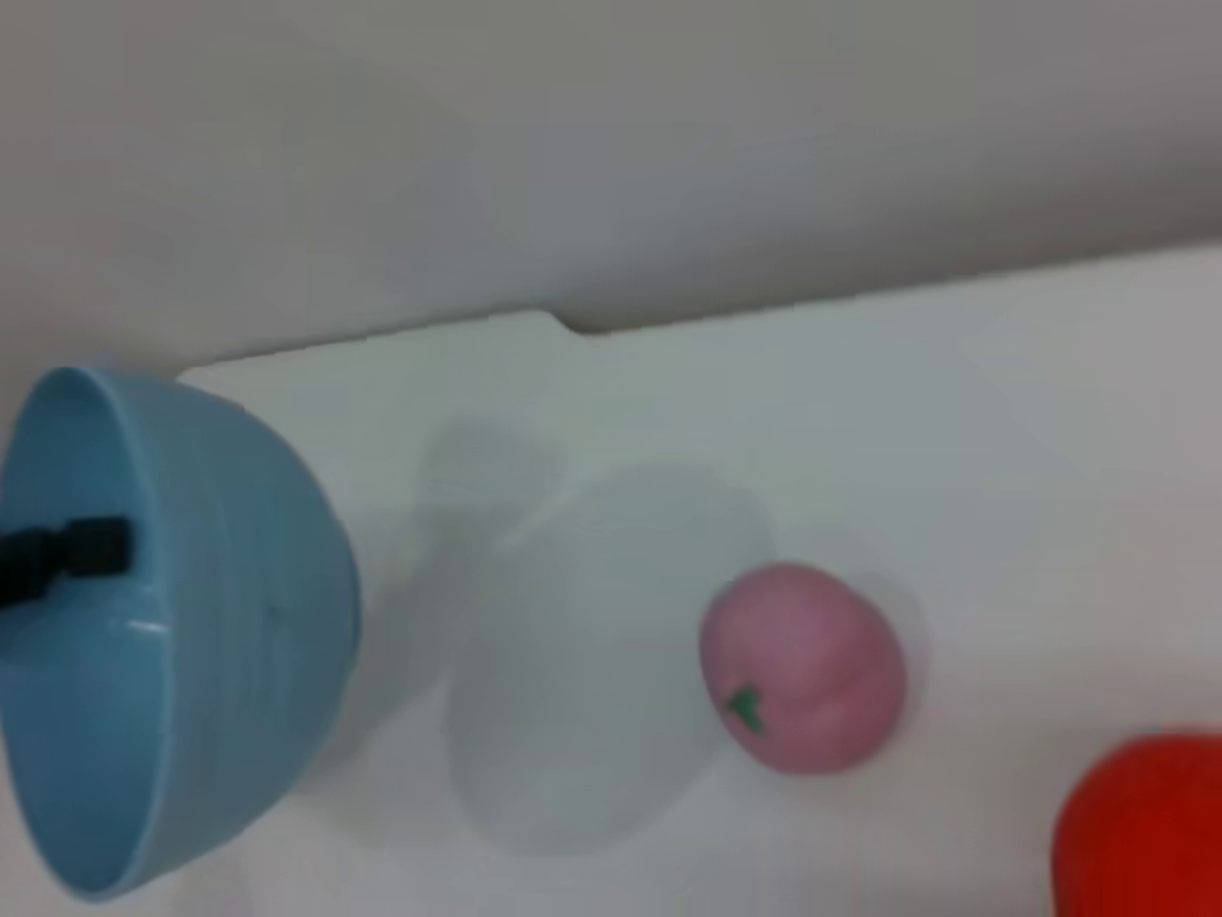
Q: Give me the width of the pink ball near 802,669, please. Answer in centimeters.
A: I'd say 5.7 cm.
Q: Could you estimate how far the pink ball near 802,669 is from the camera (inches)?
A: It's 12.7 in away.
